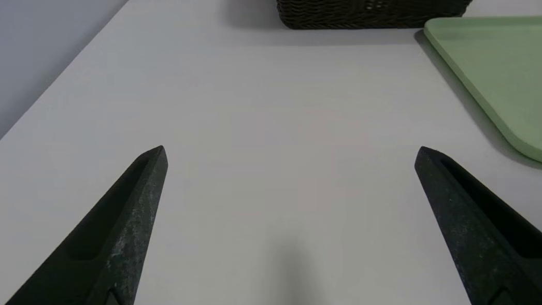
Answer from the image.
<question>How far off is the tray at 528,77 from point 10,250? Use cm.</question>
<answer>45.4 centimeters</answer>
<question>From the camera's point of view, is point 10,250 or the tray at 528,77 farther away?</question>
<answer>The tray at 528,77, by depth.</answer>
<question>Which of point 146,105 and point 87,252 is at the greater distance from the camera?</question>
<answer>Point 146,105 is farther.</answer>
